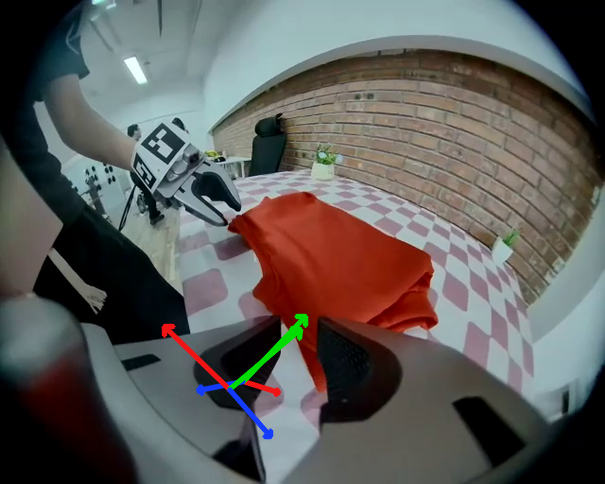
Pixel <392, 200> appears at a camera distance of 52.4 cm.
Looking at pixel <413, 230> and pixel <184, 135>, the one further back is pixel <413, 230>.
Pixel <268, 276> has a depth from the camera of 19.4 cm.
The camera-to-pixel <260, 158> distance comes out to 109.6 cm.
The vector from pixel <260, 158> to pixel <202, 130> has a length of 348.2 cm.
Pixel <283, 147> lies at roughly 89.7 cm from the camera.
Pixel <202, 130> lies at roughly 266.9 cm from the camera.
